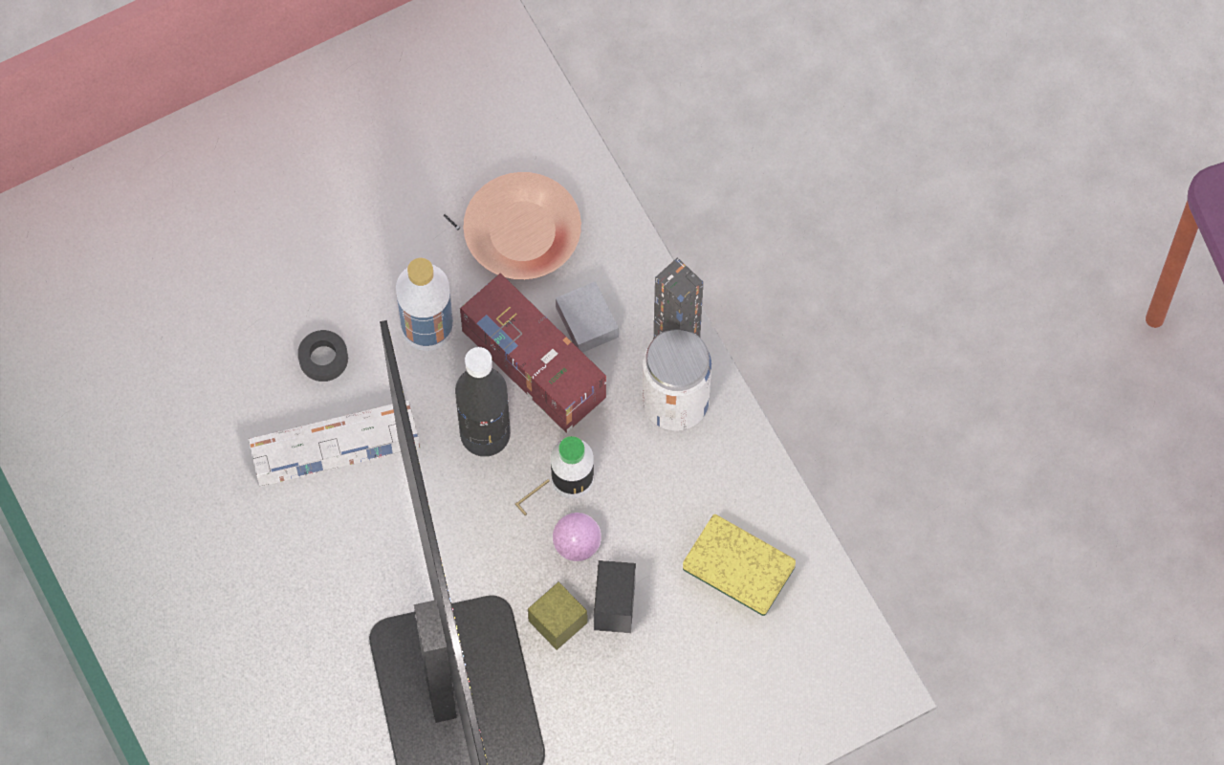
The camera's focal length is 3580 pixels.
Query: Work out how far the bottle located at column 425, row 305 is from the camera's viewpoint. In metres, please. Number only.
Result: 4.17
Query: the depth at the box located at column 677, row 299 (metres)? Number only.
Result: 4.10
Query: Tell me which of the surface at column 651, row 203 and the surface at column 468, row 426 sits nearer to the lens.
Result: surface at column 468, row 426
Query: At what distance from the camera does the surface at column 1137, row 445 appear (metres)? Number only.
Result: 5.24
